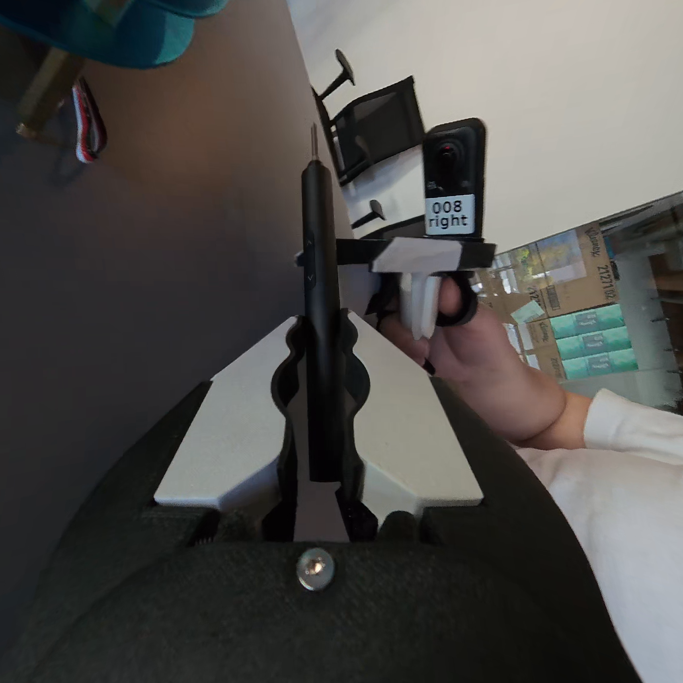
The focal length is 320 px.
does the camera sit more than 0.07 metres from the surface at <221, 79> yes
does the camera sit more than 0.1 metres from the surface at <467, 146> yes
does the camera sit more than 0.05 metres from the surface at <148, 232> yes
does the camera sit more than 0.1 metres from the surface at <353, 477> no
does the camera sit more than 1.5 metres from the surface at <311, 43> yes
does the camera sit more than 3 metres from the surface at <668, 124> no
